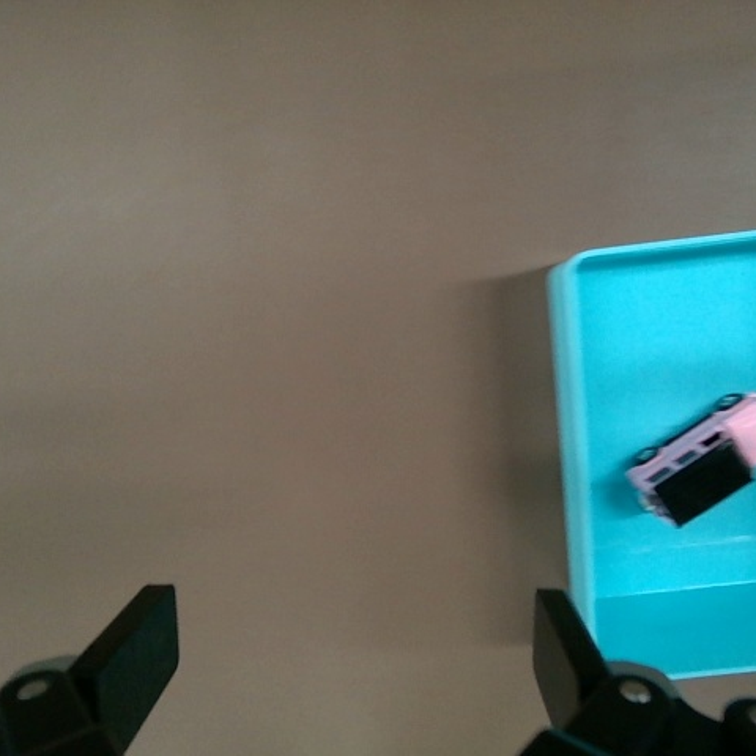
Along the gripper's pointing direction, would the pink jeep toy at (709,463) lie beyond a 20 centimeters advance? yes
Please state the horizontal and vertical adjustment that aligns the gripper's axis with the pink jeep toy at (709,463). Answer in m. Go 0.254 meters right and 0.041 meters down.
